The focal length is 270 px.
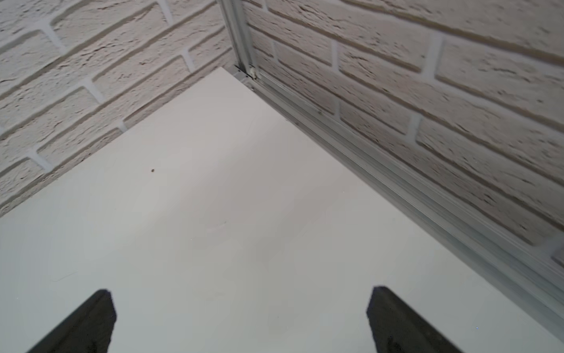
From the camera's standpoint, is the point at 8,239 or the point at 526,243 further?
the point at 8,239

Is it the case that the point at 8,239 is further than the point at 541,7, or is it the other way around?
the point at 8,239

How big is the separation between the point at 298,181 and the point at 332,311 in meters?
0.14

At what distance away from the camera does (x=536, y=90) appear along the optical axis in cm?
21.0

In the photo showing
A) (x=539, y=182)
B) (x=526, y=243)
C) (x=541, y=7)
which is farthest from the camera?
(x=526, y=243)

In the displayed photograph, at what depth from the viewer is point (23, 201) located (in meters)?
0.42

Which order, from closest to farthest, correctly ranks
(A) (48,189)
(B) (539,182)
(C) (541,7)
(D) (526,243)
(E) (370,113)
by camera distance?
(C) (541,7) → (B) (539,182) → (D) (526,243) → (E) (370,113) → (A) (48,189)

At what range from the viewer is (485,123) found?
0.838 ft

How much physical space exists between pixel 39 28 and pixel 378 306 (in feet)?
1.60

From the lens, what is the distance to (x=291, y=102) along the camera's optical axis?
0.47 m

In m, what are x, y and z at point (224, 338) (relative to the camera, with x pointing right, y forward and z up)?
(-0.060, 0.278, -0.151)

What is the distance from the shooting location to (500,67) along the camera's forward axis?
21.7cm

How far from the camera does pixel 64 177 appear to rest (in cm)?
45.0

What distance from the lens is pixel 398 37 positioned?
264 millimetres

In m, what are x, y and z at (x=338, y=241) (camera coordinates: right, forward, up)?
(0.059, 0.313, -0.065)

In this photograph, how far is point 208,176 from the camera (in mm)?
391

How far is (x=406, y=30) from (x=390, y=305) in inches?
9.53

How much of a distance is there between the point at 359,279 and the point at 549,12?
0.23 metres

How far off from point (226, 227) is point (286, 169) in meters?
0.11

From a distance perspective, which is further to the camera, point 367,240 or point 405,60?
point 367,240

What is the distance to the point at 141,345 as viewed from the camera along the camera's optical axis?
0.934ft

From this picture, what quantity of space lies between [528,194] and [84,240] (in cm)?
52.2

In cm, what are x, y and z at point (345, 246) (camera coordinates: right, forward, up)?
(6.5, 30.9, -6.9)
